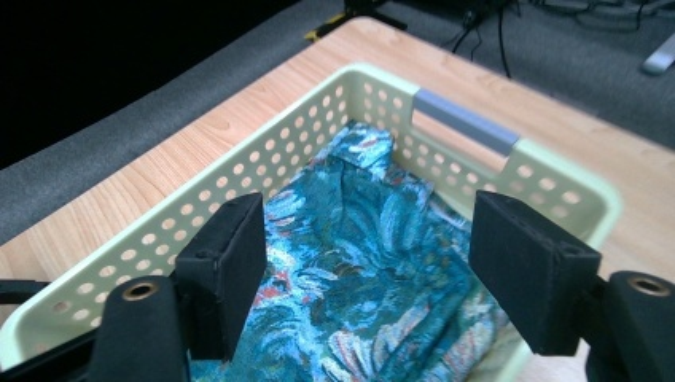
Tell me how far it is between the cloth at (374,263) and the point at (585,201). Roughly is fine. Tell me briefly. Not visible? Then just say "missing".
The distance is about 13 cm.
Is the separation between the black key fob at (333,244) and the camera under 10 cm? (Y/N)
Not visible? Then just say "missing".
missing
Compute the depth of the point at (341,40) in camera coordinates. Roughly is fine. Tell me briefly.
The camera is 44 cm from the point at (341,40).
